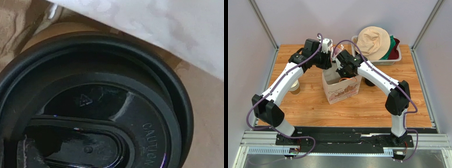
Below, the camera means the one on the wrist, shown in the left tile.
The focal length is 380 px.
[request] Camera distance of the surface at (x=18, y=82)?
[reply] Estimated at 14.5 cm.
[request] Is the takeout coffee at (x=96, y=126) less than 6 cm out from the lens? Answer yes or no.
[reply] no
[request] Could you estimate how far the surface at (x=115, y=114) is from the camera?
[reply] It's about 15.0 cm away.
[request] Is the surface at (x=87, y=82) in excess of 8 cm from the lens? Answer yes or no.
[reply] yes
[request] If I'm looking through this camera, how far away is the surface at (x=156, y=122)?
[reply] The depth is 15.3 cm.
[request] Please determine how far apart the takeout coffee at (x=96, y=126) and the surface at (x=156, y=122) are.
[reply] Looks like 2.3 cm.
